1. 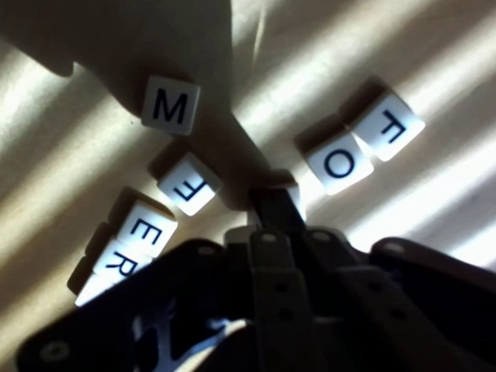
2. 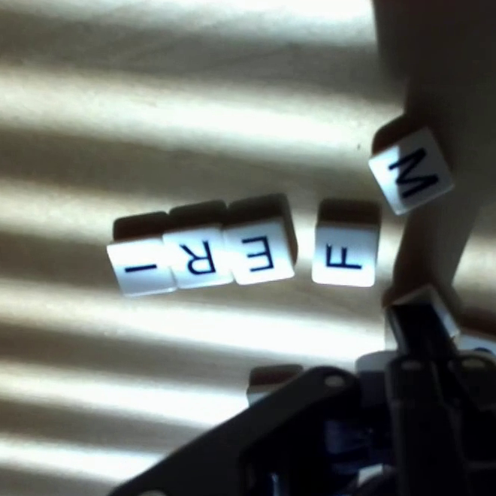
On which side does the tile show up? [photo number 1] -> Right
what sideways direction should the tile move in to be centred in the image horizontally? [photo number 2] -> Left
